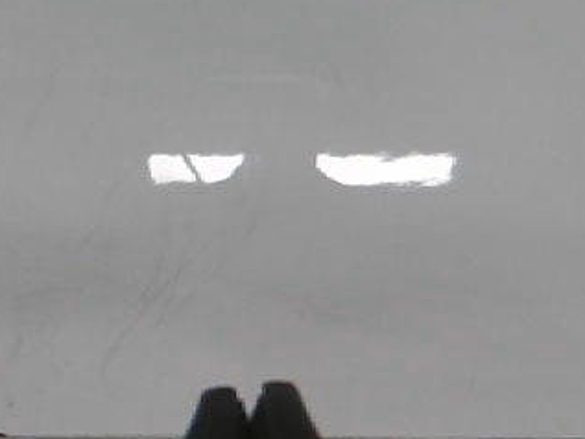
<question>How far off is the surface at (353, 248) from the surface at (299, 225), in mm? Leave out the unit.</question>
<answer>17</answer>
<question>Is the surface at (388, 320) more distant from the camera than 500 millimetres? Answer yes or no.</question>
<answer>no</answer>
<question>Work out how far the surface at (501, 235) is from the camera's viewpoint. Answer in mm. Leave out the unit.</question>
<answer>269</answer>
<question>how far is the surface at (131, 4) from the surface at (43, 438) in real life
Answer in mm. Leave out the unit.</question>
<answer>134</answer>
<question>Estimate depth: the surface at (299, 225). Answer in mm. Leave out the unit.</question>
<answer>268</answer>
